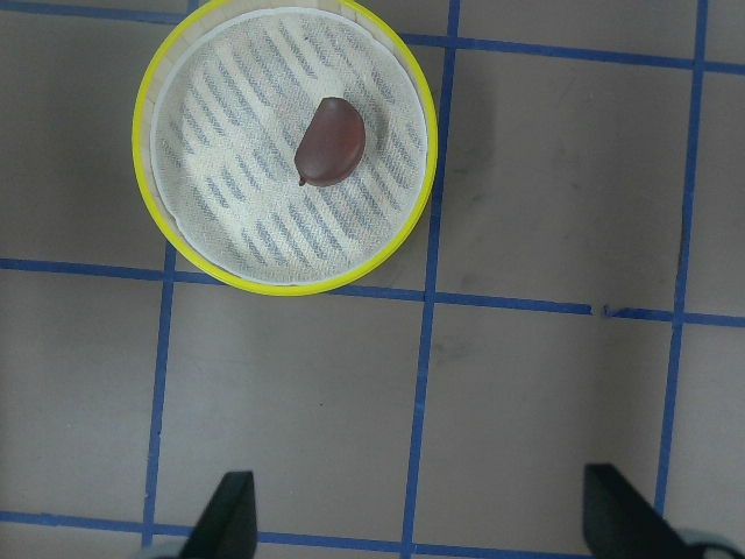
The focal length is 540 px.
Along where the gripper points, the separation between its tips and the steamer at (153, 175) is 25.7 centimeters.
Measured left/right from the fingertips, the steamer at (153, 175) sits 18.0 centimeters left.
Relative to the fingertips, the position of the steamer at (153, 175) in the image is higher.
